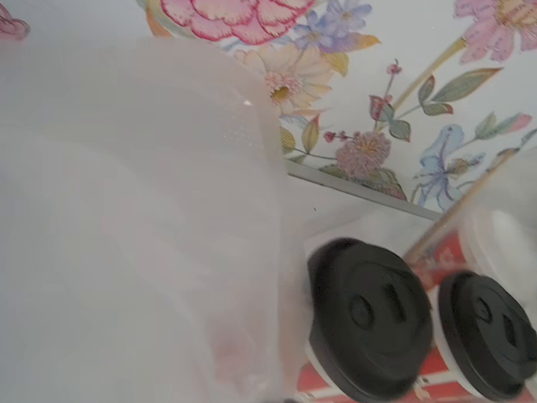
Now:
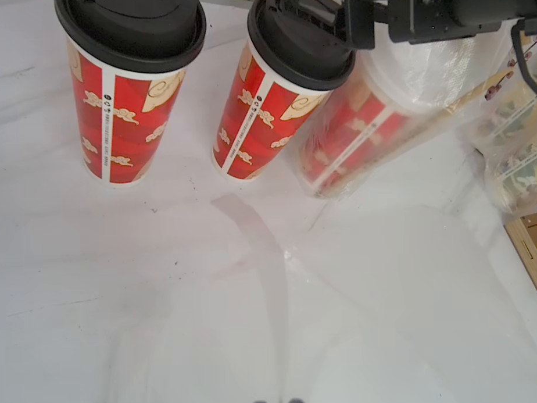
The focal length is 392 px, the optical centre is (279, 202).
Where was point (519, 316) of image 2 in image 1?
out of view
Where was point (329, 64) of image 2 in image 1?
[514, 381]
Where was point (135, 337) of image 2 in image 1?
out of view
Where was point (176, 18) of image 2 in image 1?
[418, 348]
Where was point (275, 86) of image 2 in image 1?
[454, 385]
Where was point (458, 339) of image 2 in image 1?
out of view
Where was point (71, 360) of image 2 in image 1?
out of view
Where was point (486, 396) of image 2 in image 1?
out of view
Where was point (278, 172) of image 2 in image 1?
hidden
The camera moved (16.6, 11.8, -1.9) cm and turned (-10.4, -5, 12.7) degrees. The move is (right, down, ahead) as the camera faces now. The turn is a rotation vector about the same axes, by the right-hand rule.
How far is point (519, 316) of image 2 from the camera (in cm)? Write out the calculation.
Match in image 1: out of view, so can't triangulate
Depth ≈ 50.8 cm
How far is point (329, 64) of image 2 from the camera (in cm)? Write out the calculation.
Match in image 1: (514, 381)
Lens distortion: small, but non-square pixels can throw off triangulation
Depth ≈ 28.1 cm
